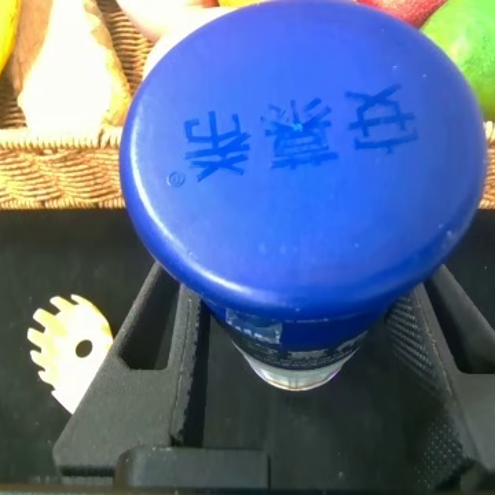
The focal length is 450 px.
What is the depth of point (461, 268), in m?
0.220
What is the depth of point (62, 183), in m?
0.227
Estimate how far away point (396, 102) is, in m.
0.067
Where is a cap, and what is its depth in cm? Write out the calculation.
Location: (304, 151)
Opposite edges: (121, 160), (486, 160)
Apparent size = 486 − 121 = 365 px
True size ≈ 5.5 cm
Depth = focal length × true size ÷ apparent size = 450 × 5.5 ÷ 365 = 6.8 cm
